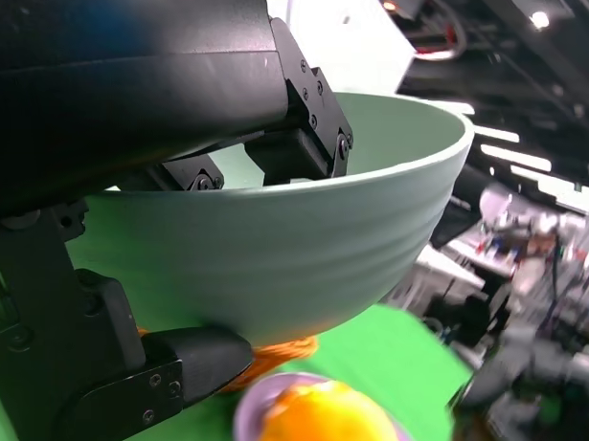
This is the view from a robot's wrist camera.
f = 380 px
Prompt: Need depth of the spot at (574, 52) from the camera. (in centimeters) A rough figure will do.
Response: 294 cm

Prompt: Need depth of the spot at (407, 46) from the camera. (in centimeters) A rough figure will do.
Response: 197 cm

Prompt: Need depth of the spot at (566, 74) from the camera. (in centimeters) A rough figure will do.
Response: 323 cm

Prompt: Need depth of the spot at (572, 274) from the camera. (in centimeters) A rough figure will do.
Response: 213 cm

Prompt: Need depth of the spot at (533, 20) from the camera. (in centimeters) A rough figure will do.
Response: 283 cm

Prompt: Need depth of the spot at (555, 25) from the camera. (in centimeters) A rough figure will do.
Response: 277 cm

